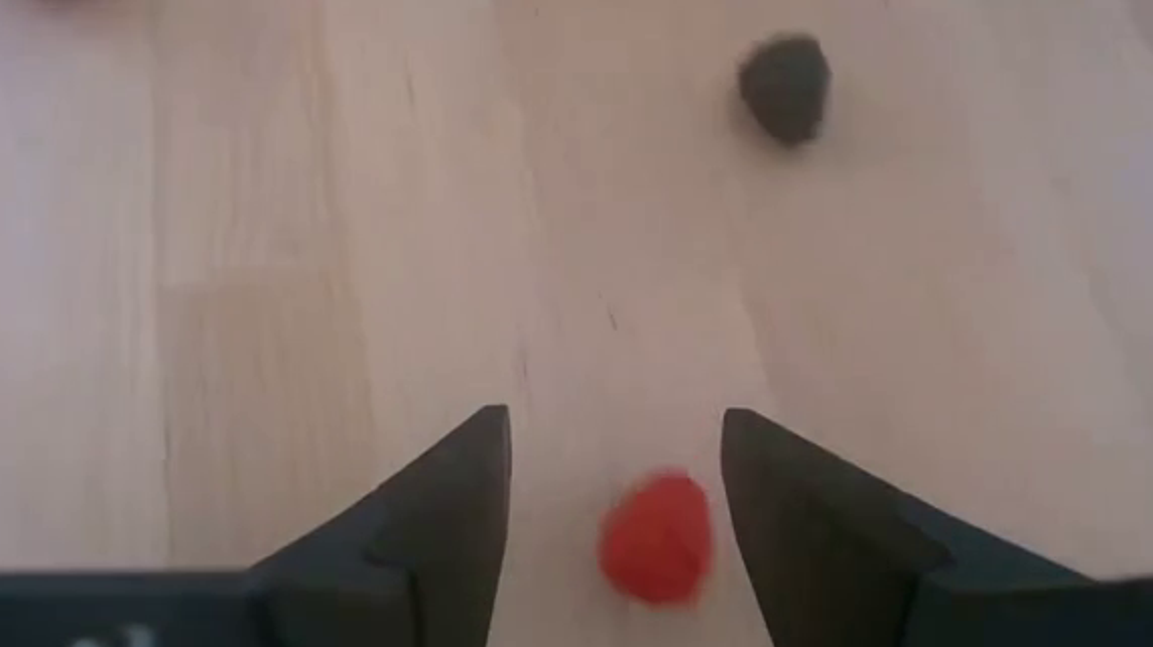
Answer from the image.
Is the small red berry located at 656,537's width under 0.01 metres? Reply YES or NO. NO.
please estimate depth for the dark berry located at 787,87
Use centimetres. Close to 16.5 centimetres.
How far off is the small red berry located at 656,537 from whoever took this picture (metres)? I'd estimate 0.132 metres.
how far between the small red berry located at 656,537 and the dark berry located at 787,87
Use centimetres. My estimate is 11.6 centimetres.
